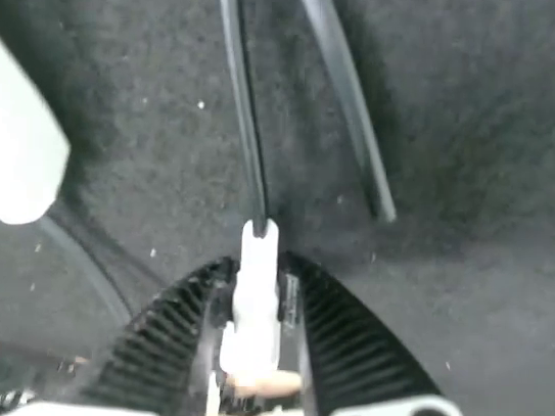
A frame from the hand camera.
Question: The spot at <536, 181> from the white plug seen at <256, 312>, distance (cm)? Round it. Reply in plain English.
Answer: Straight-line distance, the spot at <536, 181> to the white plug seen at <256, 312>: 7 cm.

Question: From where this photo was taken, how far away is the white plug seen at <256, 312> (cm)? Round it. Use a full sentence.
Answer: The white plug seen at <256, 312> is at a depth of 12 cm.

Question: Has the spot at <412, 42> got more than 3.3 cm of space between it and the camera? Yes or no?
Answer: yes

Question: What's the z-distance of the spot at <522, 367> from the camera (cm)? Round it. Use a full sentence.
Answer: Looking through the camera, the spot at <522, 367> is about 16 cm away.

